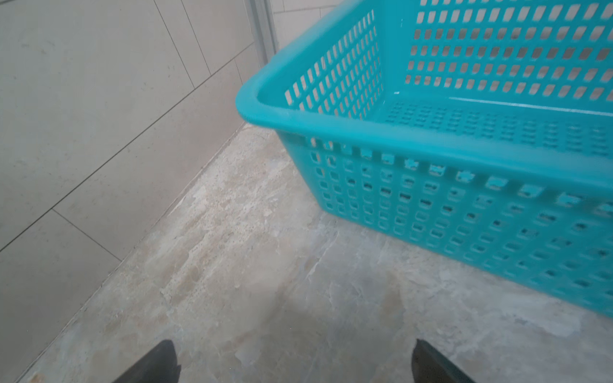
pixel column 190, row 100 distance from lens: 30.1cm.
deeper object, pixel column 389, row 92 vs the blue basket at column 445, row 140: Pixel column 389, row 92.
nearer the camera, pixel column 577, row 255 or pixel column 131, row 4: Pixel column 577, row 255.
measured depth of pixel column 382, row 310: 14.8cm.
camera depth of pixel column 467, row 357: 12.7cm.
